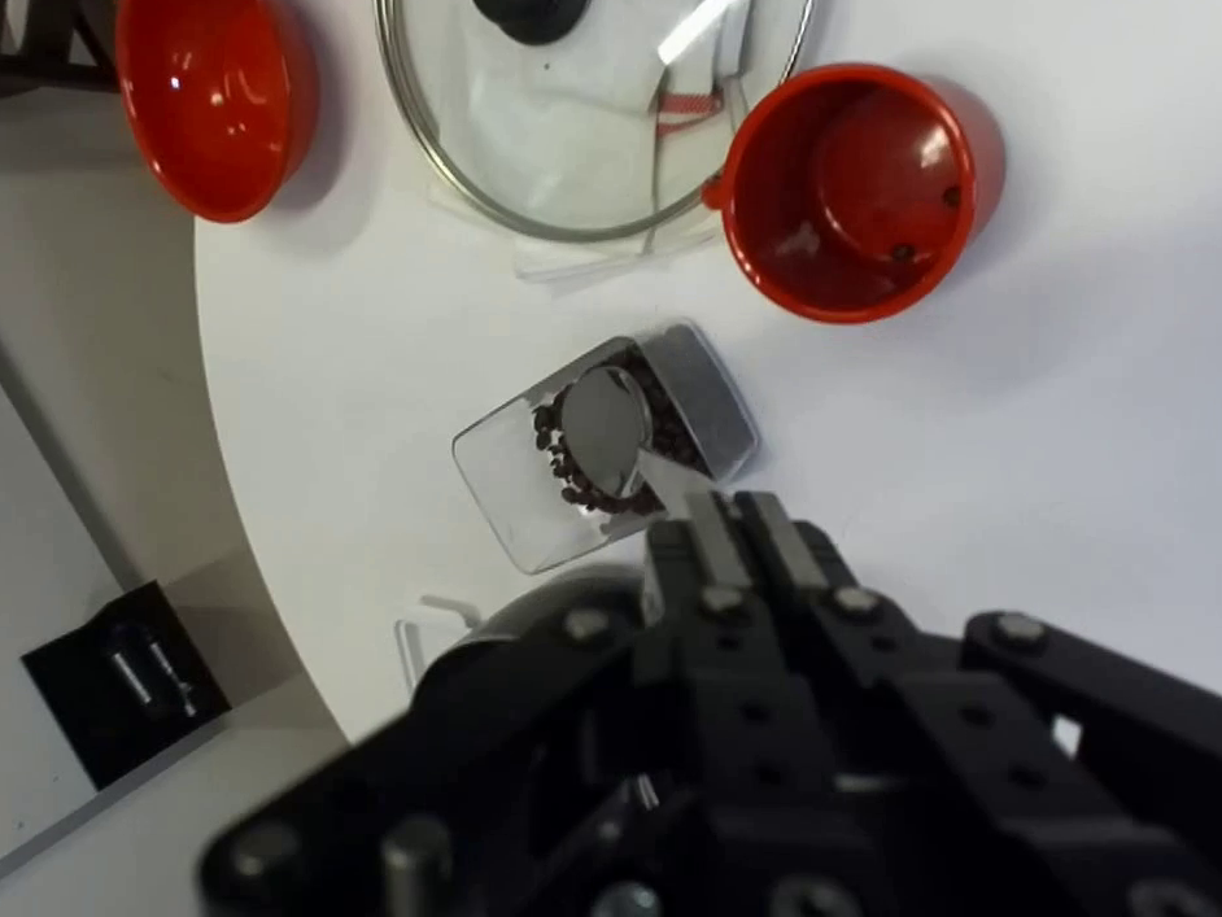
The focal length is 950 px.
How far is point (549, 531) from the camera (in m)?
0.598
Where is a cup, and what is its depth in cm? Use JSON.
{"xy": [854, 192], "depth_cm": 40.2}
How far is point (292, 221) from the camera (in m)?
0.644
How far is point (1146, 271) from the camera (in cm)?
36.1
